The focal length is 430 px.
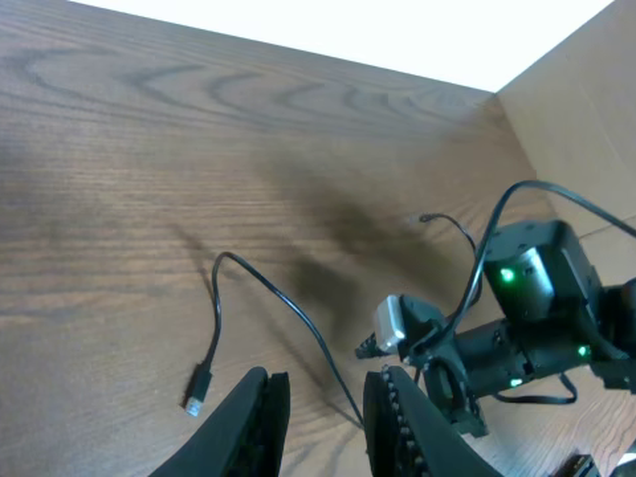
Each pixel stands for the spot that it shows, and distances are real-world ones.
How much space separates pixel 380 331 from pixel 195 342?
179 mm

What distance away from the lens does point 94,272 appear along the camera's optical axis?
0.382 metres

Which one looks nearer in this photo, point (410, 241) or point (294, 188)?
point (294, 188)

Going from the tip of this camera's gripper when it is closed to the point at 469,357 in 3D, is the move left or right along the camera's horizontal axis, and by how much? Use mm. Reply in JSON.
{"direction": "right", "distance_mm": 126}

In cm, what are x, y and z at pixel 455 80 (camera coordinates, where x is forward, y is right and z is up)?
(94.6, 30.5, 35.2)

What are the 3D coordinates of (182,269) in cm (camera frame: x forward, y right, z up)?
(42.8, -13.4, -3.1)

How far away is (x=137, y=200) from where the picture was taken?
430 millimetres

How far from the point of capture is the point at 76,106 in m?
0.433

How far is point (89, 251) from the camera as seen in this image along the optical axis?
0.386 m

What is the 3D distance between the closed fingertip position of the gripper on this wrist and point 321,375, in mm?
390

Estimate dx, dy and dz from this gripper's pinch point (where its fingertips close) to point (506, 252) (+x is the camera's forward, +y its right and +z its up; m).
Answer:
(0.226, 0.141, 0.023)

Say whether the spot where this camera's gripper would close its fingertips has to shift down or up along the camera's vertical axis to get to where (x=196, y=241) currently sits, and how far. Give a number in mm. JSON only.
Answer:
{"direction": "up", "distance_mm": 30}

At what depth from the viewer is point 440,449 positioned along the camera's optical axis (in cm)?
6.0

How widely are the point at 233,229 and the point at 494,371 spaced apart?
29.6 cm

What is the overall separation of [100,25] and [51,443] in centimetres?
42.9

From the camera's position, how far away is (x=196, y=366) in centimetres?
39.8

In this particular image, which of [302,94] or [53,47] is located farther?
[302,94]

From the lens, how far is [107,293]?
14.99 inches

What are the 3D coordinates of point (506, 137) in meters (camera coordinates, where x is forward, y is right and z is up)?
(0.998, 0.444, 0.238)

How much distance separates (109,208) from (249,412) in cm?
39.1

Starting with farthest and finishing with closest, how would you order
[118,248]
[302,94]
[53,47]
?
[302,94] → [53,47] → [118,248]

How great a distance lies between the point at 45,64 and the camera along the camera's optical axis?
1.422 feet

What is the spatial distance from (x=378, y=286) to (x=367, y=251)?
0.167 feet

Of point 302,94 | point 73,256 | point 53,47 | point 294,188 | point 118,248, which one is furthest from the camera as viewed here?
point 302,94

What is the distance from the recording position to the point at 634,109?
2.774 ft

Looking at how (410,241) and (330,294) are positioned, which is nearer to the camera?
(330,294)

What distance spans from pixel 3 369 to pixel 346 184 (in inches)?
17.25
